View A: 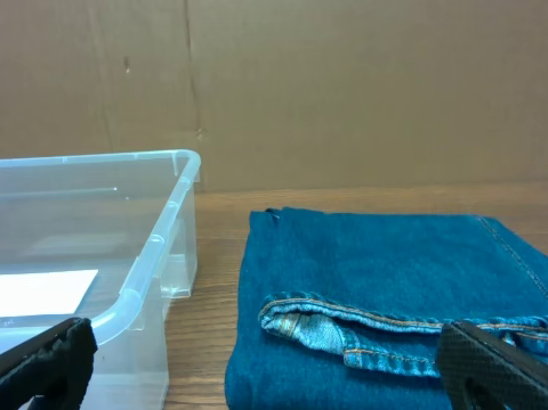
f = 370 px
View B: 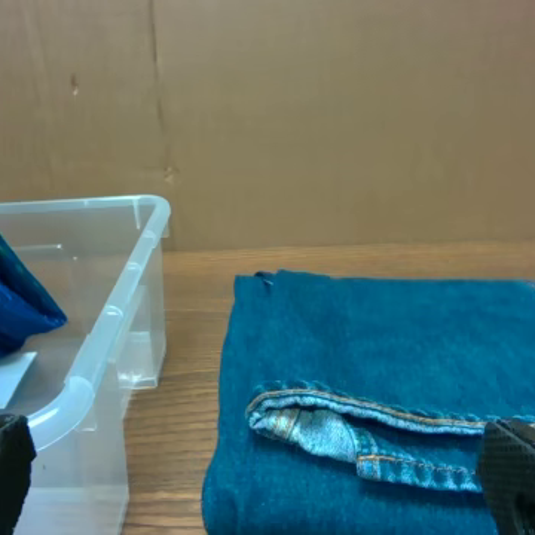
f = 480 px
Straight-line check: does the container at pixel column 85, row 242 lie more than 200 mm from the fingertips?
yes
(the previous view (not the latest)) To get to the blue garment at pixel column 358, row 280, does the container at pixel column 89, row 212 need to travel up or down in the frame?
down
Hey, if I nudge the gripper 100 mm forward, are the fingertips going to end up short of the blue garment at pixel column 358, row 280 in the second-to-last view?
yes
